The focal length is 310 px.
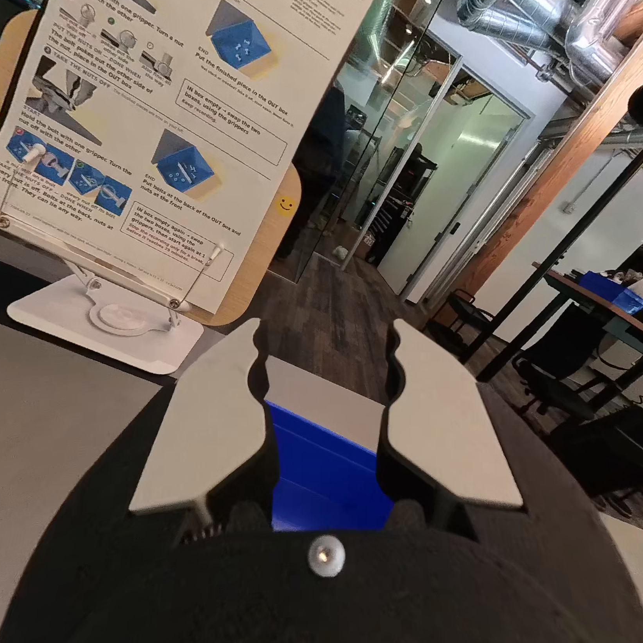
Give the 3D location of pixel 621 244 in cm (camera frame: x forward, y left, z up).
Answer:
(447.8, -437.8, 109.2)

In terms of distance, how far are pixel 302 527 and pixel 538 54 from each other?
4423 mm

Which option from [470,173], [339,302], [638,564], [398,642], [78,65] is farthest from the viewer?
[470,173]

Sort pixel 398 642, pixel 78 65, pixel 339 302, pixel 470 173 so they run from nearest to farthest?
pixel 398 642 → pixel 78 65 → pixel 339 302 → pixel 470 173

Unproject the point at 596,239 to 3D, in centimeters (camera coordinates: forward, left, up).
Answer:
(446.3, -397.6, 116.3)

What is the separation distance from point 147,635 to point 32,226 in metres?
0.468

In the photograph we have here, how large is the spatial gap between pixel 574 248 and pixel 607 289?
3.561m

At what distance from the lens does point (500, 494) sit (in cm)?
6.0

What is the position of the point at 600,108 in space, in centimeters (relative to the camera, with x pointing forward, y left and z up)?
(220.8, -195.3, 147.1)

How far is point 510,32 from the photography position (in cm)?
266.1

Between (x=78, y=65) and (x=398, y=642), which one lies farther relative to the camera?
(x=78, y=65)

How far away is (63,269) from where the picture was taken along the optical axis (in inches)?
21.78

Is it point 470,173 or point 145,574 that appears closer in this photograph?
point 145,574

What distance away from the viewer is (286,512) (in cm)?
38.4

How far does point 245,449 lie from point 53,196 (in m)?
0.448

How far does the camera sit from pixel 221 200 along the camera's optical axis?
39.5 centimetres

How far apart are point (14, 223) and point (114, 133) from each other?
147mm

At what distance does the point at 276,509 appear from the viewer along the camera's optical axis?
381 mm

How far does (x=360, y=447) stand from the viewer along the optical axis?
15.63 inches

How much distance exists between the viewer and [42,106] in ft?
1.193

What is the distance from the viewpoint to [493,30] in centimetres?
267.5

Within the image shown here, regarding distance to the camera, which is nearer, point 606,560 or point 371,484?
point 606,560

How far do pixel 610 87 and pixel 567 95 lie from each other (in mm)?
1376
